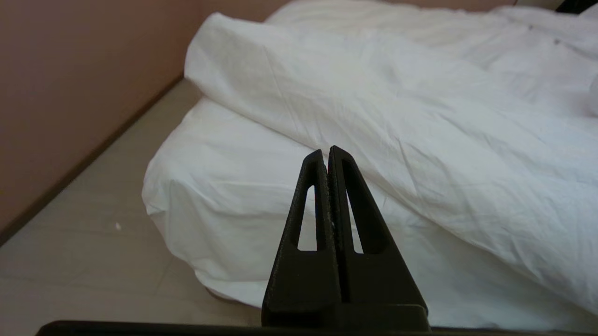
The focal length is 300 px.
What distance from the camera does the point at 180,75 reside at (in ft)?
6.961

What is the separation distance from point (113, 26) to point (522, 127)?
5.408 feet

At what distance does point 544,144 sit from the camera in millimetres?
439

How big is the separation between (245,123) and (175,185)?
17.4 cm

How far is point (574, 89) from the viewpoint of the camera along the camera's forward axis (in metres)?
0.703

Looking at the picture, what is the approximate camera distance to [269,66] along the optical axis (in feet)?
1.975

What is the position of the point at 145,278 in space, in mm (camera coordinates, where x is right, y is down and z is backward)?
(-476, 325, -921)

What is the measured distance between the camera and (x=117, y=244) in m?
1.009

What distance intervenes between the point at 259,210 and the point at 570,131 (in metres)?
0.495

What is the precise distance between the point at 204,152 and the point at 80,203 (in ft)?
3.057

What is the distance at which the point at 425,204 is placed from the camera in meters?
0.448

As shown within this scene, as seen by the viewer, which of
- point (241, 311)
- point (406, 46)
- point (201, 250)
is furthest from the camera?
point (241, 311)

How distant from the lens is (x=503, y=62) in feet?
2.864

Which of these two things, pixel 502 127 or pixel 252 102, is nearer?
pixel 502 127

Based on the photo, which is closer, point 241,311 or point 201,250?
point 201,250

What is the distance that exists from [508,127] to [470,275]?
0.827 feet

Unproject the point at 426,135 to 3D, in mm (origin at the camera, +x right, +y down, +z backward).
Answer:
(191, -57, -459)

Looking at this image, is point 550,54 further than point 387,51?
Yes

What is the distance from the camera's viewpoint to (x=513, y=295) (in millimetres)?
519

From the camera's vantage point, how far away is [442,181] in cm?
43.4

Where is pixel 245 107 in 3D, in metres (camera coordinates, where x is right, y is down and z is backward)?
(-0.111, -0.131, -0.601)

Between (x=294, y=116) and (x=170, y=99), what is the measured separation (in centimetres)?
160.0

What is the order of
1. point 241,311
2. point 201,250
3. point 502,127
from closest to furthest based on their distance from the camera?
point 502,127
point 201,250
point 241,311
